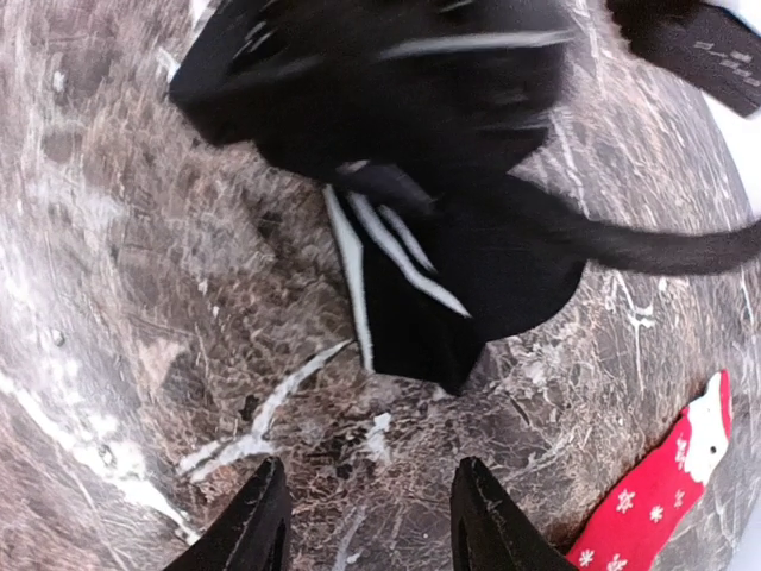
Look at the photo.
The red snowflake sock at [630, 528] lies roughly 20 cm from the fingertips.
